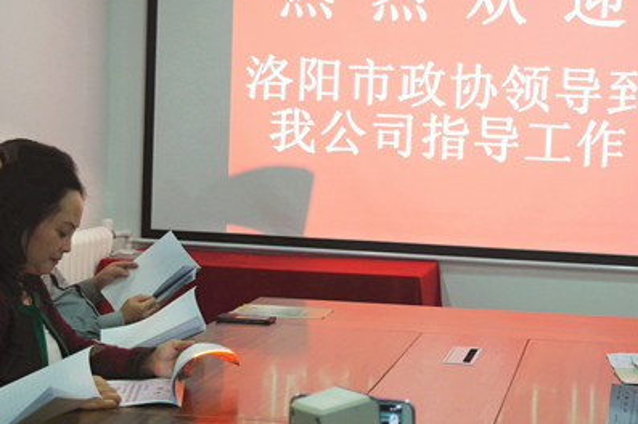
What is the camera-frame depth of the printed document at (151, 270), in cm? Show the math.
Opposite edges: (114, 308), (187, 251)
Real size parallel to the image plane: about 24.9 cm
Size in pixels = sqrt((187 - 114)^2 + (308 - 251)^2) = 93 px
Focal length: about 1640 px
Depth = focal length * real size / size in pixels = 1640 * 24.9 / 93 = 439.1 cm
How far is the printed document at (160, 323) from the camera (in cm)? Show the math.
Opposite edges: (100, 341), (196, 295)
Real size parallel to the image plane: about 25.1 cm
Size in pixels = sqrt((196 - 100)^2 + (341 - 295)^2) = 106 px
Depth = focal length * real size / size in pixels = 1640 * 25.1 / 106 = 388.3 cm
